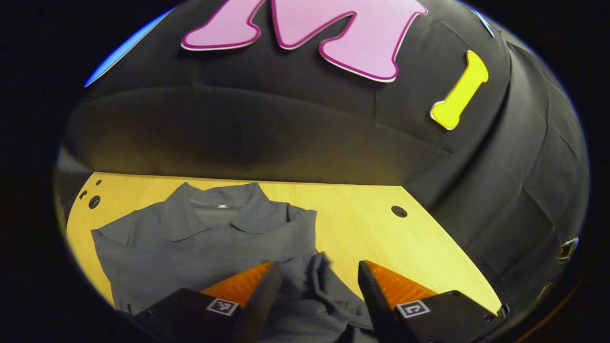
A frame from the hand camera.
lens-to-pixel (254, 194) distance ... 34.2 cm
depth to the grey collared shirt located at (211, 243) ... 23.6 cm
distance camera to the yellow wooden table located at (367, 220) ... 36.0 cm
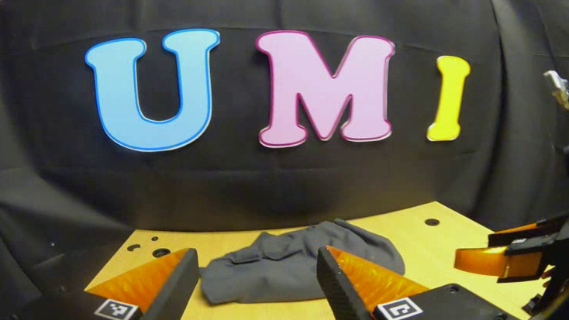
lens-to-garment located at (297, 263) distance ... 55.7 cm
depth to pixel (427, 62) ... 55.2 cm
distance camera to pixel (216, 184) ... 60.9 cm
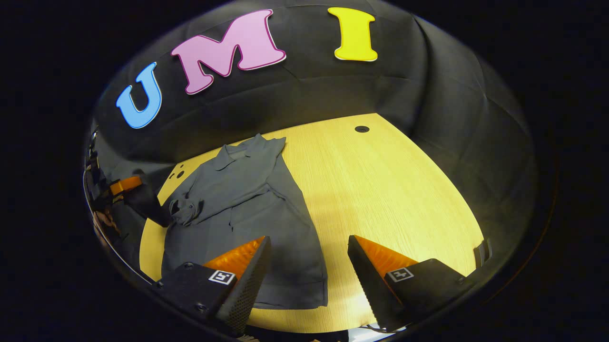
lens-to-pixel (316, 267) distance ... 21.2 cm
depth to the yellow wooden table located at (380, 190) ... 30.9 cm
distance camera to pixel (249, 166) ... 46.3 cm
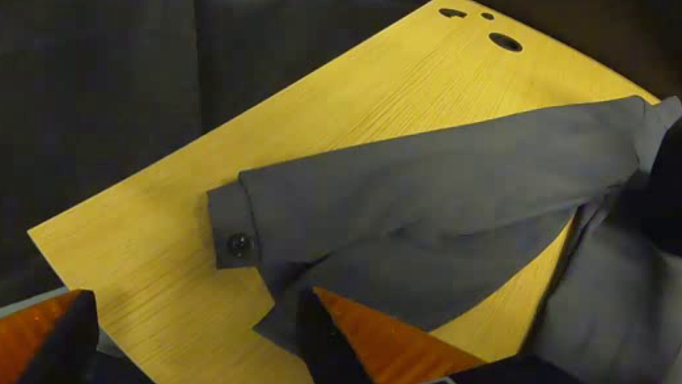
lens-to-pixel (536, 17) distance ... 60.4 cm
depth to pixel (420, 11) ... 59.9 cm
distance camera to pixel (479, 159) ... 35.2 cm
